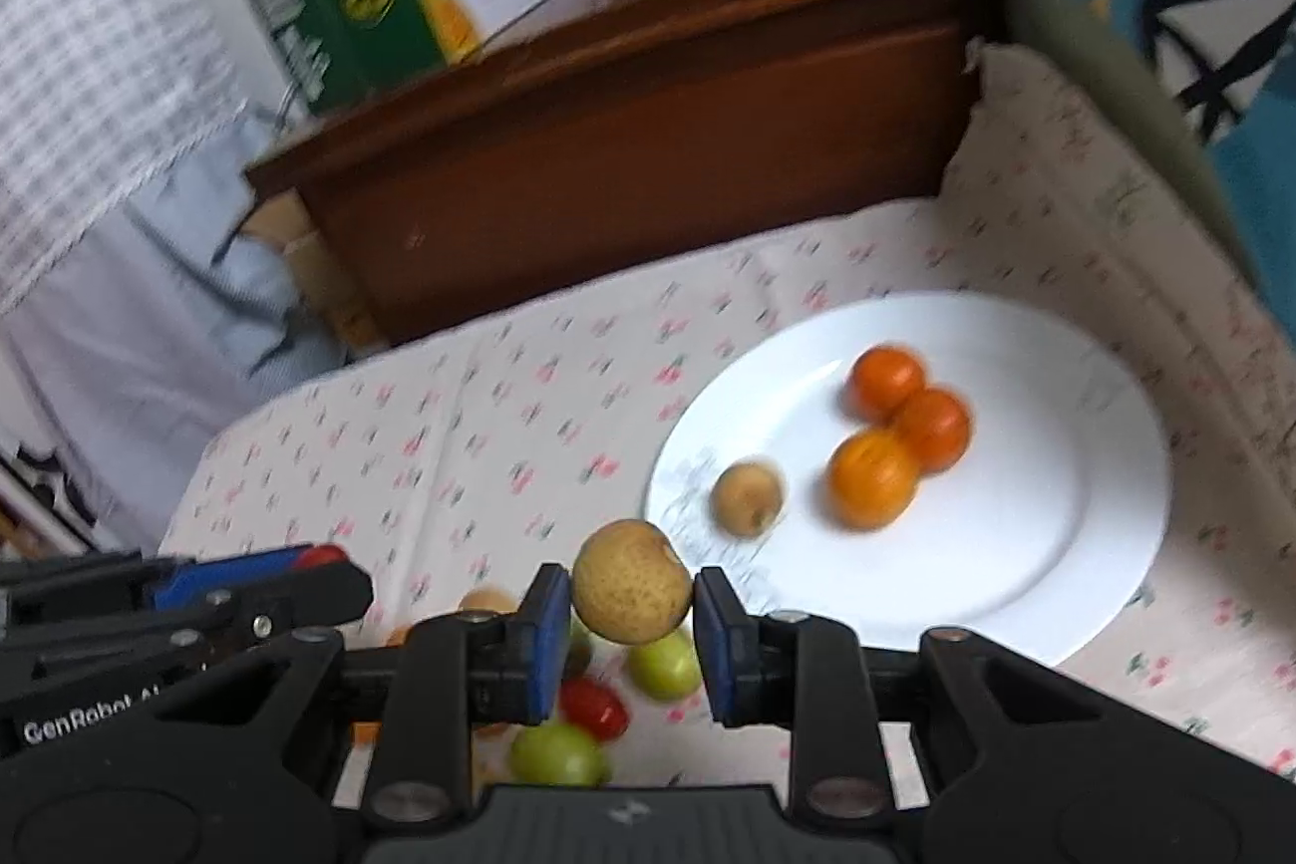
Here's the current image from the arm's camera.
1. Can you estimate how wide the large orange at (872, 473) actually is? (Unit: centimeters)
Approx. 3.6 cm.
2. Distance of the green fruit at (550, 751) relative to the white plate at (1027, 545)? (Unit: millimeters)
Approx. 177 mm.
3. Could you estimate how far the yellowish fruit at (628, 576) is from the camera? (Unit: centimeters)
Approx. 13.8 cm.
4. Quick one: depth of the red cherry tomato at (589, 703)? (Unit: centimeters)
Approx. 24.1 cm.
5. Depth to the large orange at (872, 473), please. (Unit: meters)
Approx. 0.251 m.
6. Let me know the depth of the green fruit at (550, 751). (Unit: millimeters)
Approx. 223 mm.
